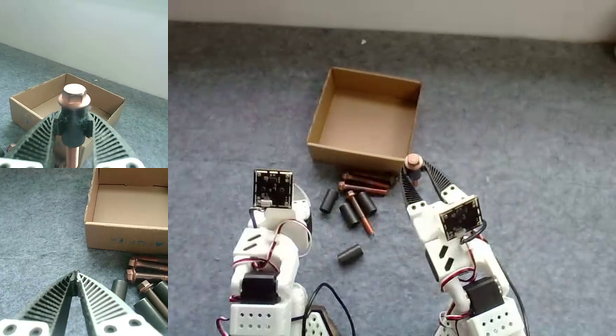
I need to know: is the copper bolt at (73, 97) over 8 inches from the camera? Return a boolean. False
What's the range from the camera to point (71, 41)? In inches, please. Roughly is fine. 20
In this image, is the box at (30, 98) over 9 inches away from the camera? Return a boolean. True
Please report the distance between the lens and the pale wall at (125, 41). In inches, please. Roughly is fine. 17
